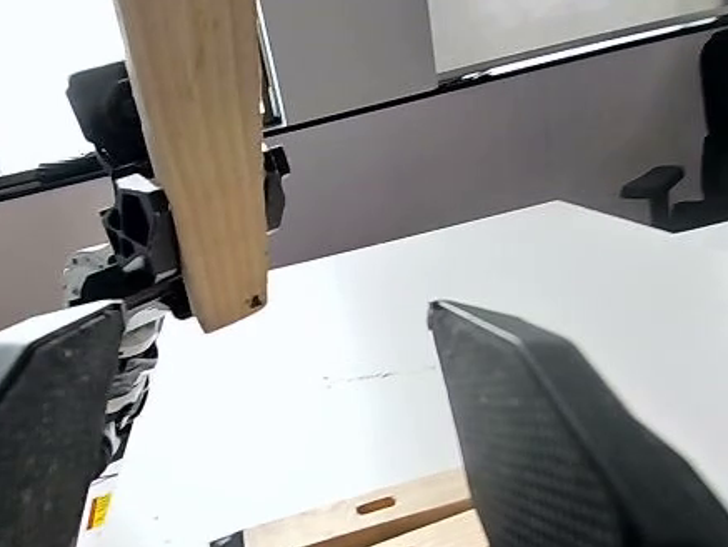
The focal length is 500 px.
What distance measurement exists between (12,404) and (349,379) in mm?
508

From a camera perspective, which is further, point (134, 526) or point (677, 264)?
point (677, 264)

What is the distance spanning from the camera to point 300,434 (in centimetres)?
48.4

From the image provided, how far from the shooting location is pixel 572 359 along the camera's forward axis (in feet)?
0.229

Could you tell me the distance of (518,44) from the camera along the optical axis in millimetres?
1466

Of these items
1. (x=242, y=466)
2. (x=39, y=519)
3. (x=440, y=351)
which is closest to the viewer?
(x=39, y=519)

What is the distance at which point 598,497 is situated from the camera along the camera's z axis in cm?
5.5

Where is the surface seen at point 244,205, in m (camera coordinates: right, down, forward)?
(-0.044, -0.025, 0.183)

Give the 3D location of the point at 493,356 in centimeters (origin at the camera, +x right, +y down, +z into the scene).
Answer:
(1.9, 1.2, 7.7)

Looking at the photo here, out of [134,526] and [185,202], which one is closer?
[185,202]

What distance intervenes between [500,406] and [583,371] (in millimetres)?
13

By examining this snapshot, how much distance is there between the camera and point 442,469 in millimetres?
420

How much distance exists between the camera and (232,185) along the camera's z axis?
177 millimetres

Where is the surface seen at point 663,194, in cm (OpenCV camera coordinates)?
(66.4, -17.6, 124.4)

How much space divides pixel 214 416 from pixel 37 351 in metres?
0.500

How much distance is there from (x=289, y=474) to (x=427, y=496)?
129 millimetres

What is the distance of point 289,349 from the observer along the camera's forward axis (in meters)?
0.641

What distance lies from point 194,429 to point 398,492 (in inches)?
9.75

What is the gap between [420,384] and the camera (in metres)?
0.531

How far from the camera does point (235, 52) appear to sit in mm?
153

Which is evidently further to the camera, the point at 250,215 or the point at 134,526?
the point at 134,526

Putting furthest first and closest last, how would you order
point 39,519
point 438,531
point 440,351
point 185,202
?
point 438,531
point 185,202
point 440,351
point 39,519

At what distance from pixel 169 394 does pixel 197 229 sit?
475mm
